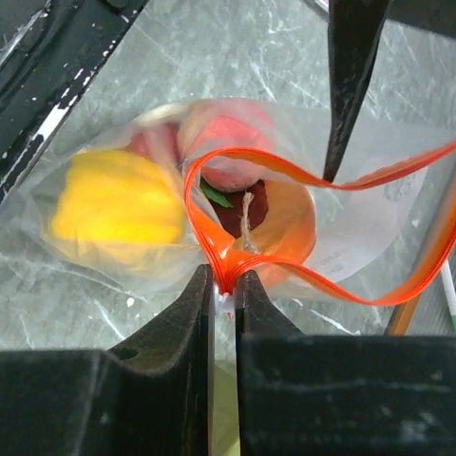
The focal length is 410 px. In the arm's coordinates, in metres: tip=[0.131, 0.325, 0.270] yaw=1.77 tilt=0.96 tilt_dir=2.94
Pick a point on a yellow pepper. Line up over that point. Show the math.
Yellow pepper: pixel (120, 214)
Spot straight below the gripper: (139, 252)
Error right in the image ≈ -0.010 m
Error up in the image ≈ 0.025 m
Image right, in the arm's axes = (cos(yaw), sin(yaw)) = (cos(1.77), sin(1.77)) = (-0.198, 0.980)
Image up, in the arm's axes = (-sin(yaw), cos(yaw)) = (-0.980, -0.198)
Move = error right * image right + error up * image up = -0.010 * (-0.198, 0.980) + 0.025 * (-0.980, -0.198) = (-0.023, -0.015) m
Target = tip + move = (0.131, 0.325) + (-0.023, -0.015) = (0.108, 0.310) m
Length of the move = sqrt((-0.023)^2 + (-0.015)^2) = 0.027 m
Lined up before moving (within 0.02 m)? 0.027 >= 0.02, so no
